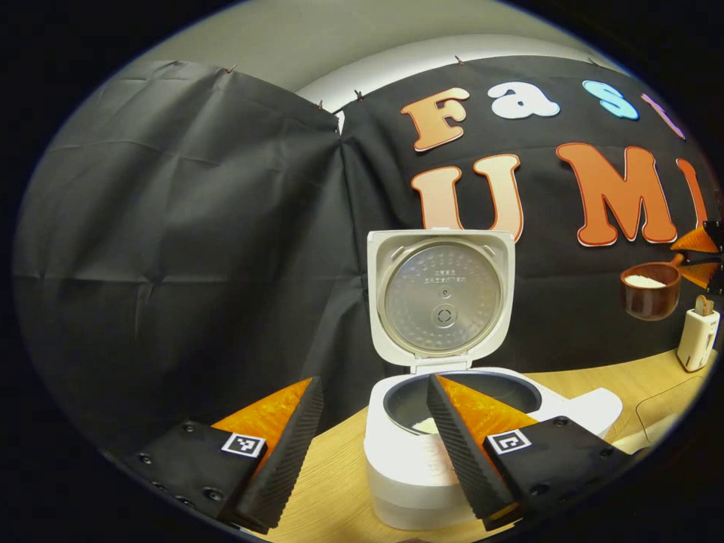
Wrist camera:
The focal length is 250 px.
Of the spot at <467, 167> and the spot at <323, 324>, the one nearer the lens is the spot at <467, 167>.
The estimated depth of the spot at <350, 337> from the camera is 79.5 cm.
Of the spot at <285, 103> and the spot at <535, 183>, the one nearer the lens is the spot at <535, 183>.
